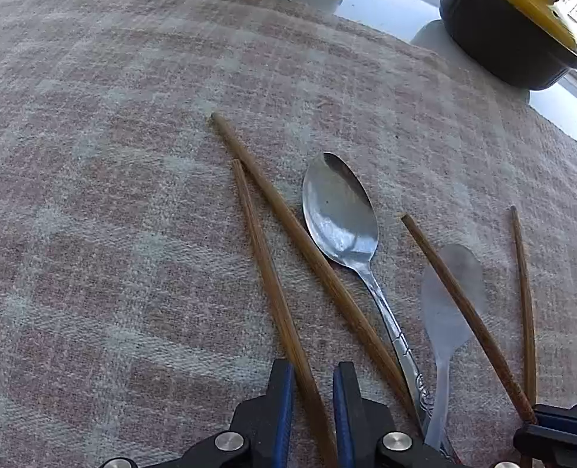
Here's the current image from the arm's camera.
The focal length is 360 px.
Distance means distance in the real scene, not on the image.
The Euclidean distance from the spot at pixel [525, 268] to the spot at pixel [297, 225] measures 13.8cm.
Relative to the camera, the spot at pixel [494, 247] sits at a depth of 18.0cm.
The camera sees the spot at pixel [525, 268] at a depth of 17.9cm.
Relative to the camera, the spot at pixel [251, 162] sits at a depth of 16.1cm.
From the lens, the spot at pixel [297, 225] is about 15.1cm away.
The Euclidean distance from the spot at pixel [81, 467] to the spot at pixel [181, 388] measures 5.0cm.
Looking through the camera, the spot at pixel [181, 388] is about 11.5cm away.
